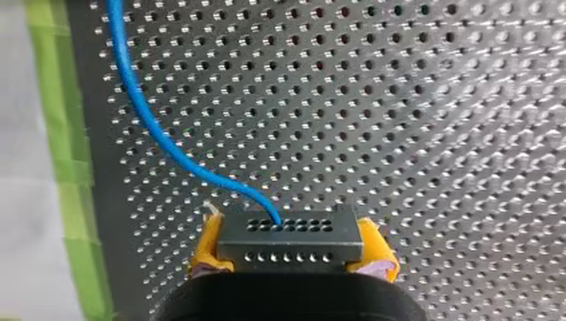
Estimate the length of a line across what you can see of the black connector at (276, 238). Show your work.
Physical span: about 4.0 cm
Edges: (218, 238), (362, 240)
Span in the image = sqrt((362 - 218)^2 + (240 - 238)^2) = 144 px
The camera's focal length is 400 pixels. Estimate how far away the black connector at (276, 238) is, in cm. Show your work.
Depth = focal length * physical span / span in the image = 400 * 4.0 / 144 = 11.1 cm
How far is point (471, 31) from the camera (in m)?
0.306
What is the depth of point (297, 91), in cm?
34.6
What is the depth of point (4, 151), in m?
0.416
